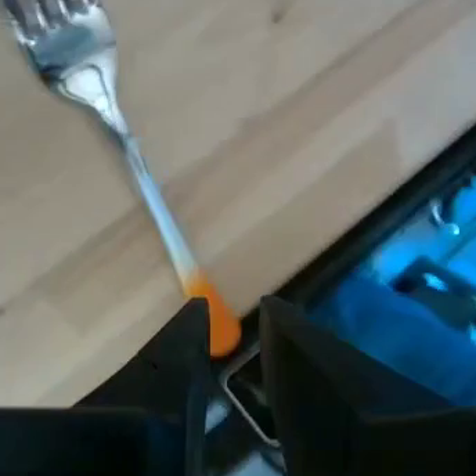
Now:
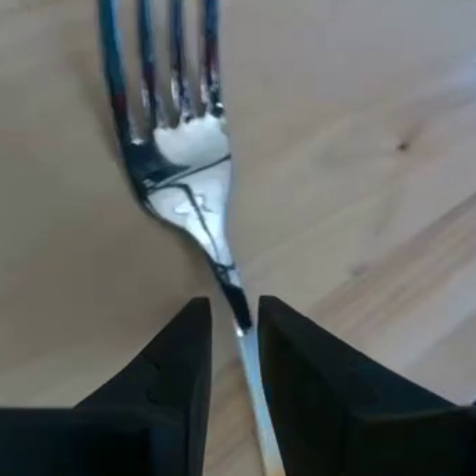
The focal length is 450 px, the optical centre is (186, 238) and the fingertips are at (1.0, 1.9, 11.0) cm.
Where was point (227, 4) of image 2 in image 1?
out of view
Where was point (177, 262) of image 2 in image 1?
[83, 132]
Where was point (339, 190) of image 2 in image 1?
[221, 60]
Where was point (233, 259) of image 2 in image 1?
[128, 129]
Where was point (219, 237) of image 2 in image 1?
[115, 111]
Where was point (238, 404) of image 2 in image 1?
[150, 236]
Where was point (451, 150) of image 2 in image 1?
[322, 17]
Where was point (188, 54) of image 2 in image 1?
out of view
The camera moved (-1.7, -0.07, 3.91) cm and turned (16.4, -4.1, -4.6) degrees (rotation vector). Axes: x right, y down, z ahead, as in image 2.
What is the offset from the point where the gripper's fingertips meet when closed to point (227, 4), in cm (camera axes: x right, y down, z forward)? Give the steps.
Same point in image 1: out of view, so can't triangulate
Depth by eye ≈ 9.8 cm
Right of the camera = (x - centre x) * depth / focal length = (227 - 186) * 9.8 / 450 = 0.9 cm
Down from the camera = (y - centre y) * depth / focal length = (4 - 238) * 9.8 / 450 = -5.1 cm
Offset = (right, down, depth) - fingertips = (0.9, -5.1, 9.8) - (1.0, 1.9, 11.0) = (-0.1, -7.0, -1.2) cm
Would closing now pinch that exact spot? no
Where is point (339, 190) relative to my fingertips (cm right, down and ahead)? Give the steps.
Same point in image 1: (221, 60)
Lens distortion: small
With the camera's turn undone = (221, 60) rotated by (-16.4, 4.1, 4.6) degrees = (259, 201)
Disparity in x = 259 - 339 = -80 px
Pixels from centre = 259 - 186 = 73 px
Depth = (focal length * move right - pixels from centre * move ahead) / disparity = (450 * (-1.7) - 73 * 3.91) / (-80) = (-765 - 285.43) / (-80) = -1050.43 / (-80) = 13.1 cm
Right of the camera = (x - centre x) * depth / focal length = (339 - 186) * 13.1 / 450 = 4.5 cm
Down from the camera = (y - centre y) * depth / focal length = (190 - 238) * 13.1 / 450 = -1.4 cm
Offset = (right, down, depth) - fingertips = (4.5, -1.4, 13.1) - (1.0, 1.9, 11.0) = (3.5, -3.3, 2.1) cm
Would closing now pinch that exact spot? no
